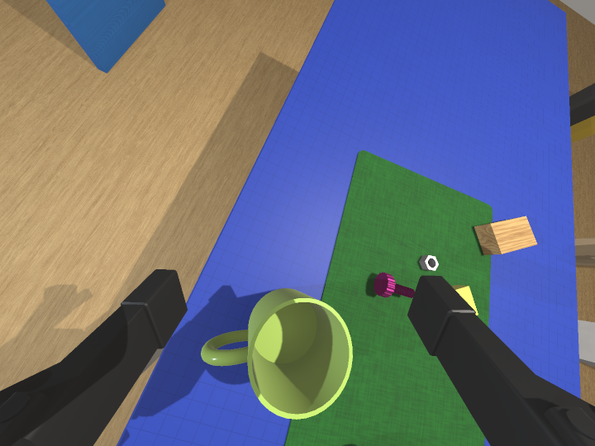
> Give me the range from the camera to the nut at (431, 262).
Around 28.6 centimeters.
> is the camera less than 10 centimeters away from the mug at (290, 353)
no
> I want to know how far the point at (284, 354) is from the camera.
Roughly 22.0 centimeters from the viewpoint.
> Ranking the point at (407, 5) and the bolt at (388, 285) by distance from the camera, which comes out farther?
The point at (407, 5), it's more distant.
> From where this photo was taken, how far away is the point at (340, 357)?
17.0 centimeters.
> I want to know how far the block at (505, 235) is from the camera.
Depth: 30.2 centimeters.
